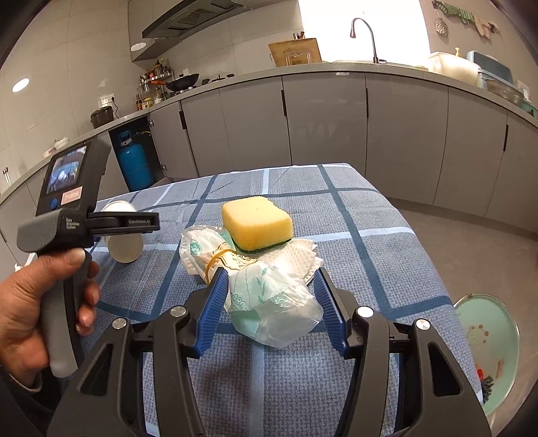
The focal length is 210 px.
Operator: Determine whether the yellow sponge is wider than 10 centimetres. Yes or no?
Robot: No
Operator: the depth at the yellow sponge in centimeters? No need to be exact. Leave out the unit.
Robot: 18
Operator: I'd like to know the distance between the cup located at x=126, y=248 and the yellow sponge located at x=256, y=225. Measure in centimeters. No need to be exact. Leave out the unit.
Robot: 18
